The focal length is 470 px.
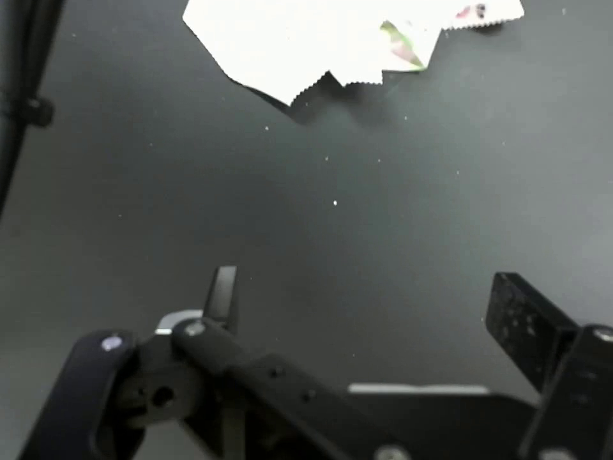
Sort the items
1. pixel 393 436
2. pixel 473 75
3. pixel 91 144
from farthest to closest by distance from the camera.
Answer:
pixel 91 144 → pixel 473 75 → pixel 393 436

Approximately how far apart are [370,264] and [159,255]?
0.150m

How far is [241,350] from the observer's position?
0.102m

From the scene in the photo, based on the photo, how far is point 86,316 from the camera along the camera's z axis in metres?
0.342

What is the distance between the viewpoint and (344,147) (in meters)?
0.318

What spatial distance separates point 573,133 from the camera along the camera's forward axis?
12.15 inches

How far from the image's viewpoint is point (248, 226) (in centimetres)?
32.7

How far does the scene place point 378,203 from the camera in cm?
32.0

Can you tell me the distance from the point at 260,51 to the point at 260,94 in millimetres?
28

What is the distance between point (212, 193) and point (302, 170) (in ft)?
0.213

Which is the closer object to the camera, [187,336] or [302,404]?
[302,404]

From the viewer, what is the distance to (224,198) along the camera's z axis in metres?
0.327

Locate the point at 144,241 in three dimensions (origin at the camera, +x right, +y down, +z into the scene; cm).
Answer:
(-11.8, 0.8, 33.4)

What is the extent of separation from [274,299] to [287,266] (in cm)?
2.6

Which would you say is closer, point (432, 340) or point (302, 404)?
point (302, 404)

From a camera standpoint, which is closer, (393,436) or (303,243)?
(393,436)

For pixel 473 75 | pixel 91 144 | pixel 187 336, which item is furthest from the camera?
pixel 91 144

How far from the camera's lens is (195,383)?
4.32 inches

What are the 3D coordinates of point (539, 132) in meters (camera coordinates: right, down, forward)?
(0.148, -0.062, 0.310)

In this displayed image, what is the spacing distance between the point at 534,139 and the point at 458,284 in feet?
0.345

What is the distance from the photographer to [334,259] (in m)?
0.326

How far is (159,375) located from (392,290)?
0.775 feet

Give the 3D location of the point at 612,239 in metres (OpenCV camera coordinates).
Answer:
(0.196, 0.006, 0.313)
